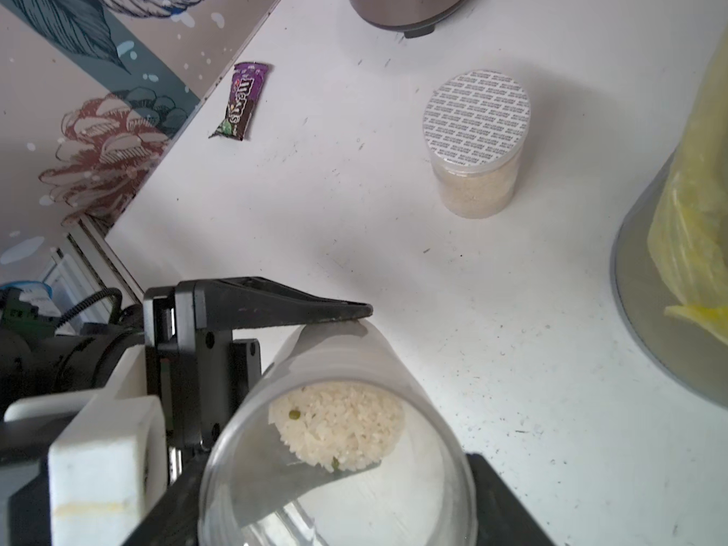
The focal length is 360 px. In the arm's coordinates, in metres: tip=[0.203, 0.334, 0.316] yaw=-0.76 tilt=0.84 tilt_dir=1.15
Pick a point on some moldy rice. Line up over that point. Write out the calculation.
Moldy rice: at (338, 423)
Going straight down, the gripper lands at: (445, 413)
Error right in the picture ≈ -0.023 m
Error up in the picture ≈ 0.007 m (as if seen from straight overhead; perspective puts the point's pixel below the landing spot)
Picture right, in the arm's axes = (cos(yaw), sin(yaw)) = (cos(-0.76), sin(-0.76)) = (0.725, -0.689)
Picture up, in the arm's axes = (-sin(yaw), cos(yaw)) = (0.689, 0.725)
Move = error right × picture right + error up × picture up = -0.023 × (0.725, -0.689) + 0.007 × (0.689, 0.725) = (-0.012, 0.021) m
New position = tip + move = (0.203, 0.334) + (-0.012, 0.021) = (0.191, 0.355) m
Distance to move = √((-0.012)² + 0.021²) = 0.024 m
Lined up before the move (within 0.02 m)? 0.024 ≥ 0.02, so no
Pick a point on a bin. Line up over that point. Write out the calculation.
Bin: at (636, 293)
Going straight down, the gripper lands at: (445, 413)
Error right in the picture ≈ 0.159 m
Error up in the picture ≈ 0.089 m
Picture right, in the arm's axes = (cos(yaw), sin(yaw)) = (cos(-0.76), sin(-0.76)) = (0.725, -0.689)
Picture up, in the arm's axes = (-sin(yaw), cos(yaw)) = (0.689, 0.725)
Move = error right × picture right + error up × picture up = 0.159 × (0.725, -0.689) + 0.089 × (0.689, 0.725) = (0.177, -0.045) m
New position = tip + move = (0.203, 0.334) + (0.177, -0.045) = (0.380, 0.289) m
Distance to move = √(0.177² + (-0.045)²) = 0.183 m
Lined up before the move (within 0.02 m)? 0.183 ≥ 0.02, so no
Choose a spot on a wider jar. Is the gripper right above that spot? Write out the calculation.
Wider jar: at (476, 181)
Going straight down, the gripper lands at: (445, 413)
Error right in the picture ≈ 0.049 m
Error up in the picture ≈ 0.182 m
Picture right, in the arm's axes = (cos(yaw), sin(yaw)) = (cos(-0.76), sin(-0.76)) = (0.725, -0.689)
Picture up, in the arm's axes = (-sin(yaw), cos(yaw)) = (0.689, 0.725)
Move = error right × picture right + error up × picture up = 0.049 × (0.725, -0.689) + 0.182 × (0.689, 0.725) = (0.161, 0.098) m
New position = tip + move = (0.203, 0.334) + (0.161, 0.098) = (0.364, 0.432) m
Distance to move = √(0.161² + 0.098²) = 0.188 m
Lined up (within 0.02 m)? 0.188 ≥ 0.02, so no
